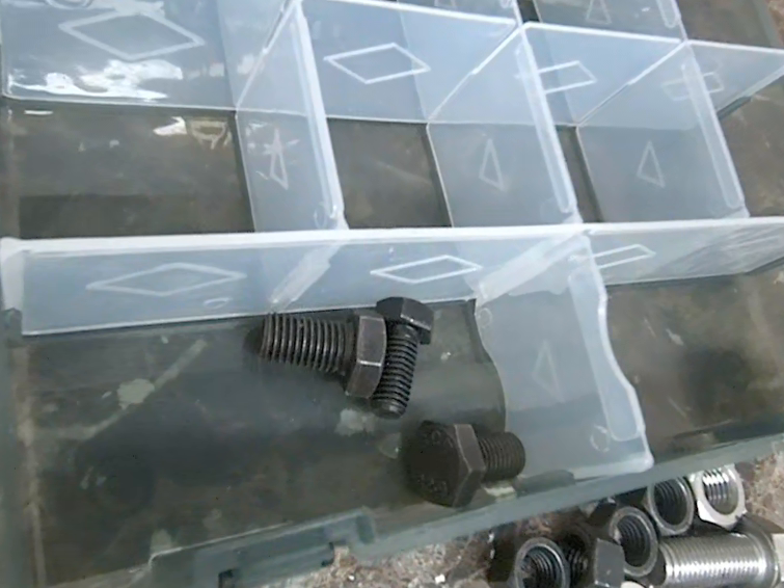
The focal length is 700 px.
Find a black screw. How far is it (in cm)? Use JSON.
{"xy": [405, 312], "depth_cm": 20.6}
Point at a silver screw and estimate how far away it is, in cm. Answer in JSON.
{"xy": [752, 563], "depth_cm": 23.3}
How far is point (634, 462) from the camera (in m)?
0.179
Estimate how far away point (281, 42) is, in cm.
18.4
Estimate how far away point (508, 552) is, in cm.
21.0
